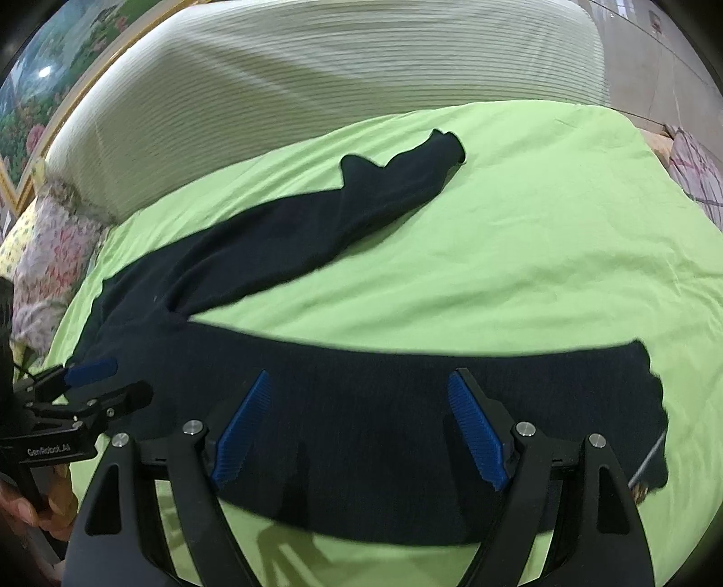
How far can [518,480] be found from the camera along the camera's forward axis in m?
0.052

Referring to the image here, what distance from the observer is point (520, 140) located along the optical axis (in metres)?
0.288

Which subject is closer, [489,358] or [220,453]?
[220,453]

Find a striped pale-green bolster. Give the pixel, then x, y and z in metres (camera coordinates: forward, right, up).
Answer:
[339, 76], at (0.348, -0.034, 0.363)

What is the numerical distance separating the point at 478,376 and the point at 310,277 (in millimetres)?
164

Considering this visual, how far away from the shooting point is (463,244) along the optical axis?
0.708 ft

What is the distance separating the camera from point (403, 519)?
0.363 ft

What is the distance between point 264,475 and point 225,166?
493 millimetres

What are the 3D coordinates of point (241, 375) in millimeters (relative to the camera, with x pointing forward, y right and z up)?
(189, -88, -57)

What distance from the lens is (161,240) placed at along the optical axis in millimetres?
358

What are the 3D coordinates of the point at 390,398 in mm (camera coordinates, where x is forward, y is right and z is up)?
(154, 18, -58)

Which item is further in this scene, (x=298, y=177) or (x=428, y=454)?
(x=298, y=177)

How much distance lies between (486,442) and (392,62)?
1.664 feet

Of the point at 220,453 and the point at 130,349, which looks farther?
the point at 130,349

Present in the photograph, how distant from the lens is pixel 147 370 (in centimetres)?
21.8

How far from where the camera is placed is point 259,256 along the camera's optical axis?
0.924ft

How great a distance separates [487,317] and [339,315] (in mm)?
107

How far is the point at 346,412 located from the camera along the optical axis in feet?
0.512
